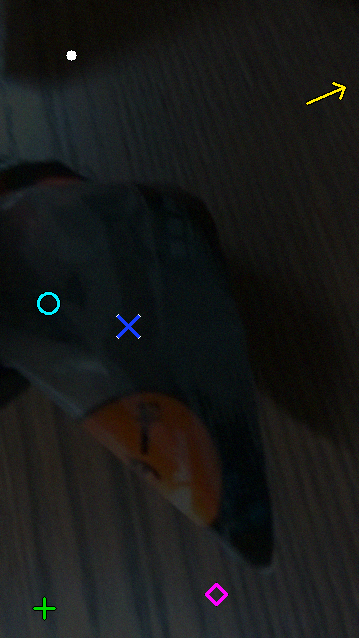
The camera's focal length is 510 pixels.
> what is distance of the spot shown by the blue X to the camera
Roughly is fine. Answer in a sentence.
That's 7 cm.
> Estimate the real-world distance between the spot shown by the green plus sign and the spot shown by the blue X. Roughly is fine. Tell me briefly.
Approximately 7 cm.
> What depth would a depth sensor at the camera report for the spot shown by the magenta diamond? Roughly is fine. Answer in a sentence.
Its depth is about 9 cm.
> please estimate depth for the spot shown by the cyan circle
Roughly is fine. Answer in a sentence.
Its depth is about 7 cm.
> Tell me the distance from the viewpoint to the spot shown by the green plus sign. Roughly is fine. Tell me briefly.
Close to 10 cm.
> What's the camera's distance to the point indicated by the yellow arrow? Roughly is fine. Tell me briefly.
10 cm, roughly.
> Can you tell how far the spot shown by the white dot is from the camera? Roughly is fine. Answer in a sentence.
I'd say 12 cm.
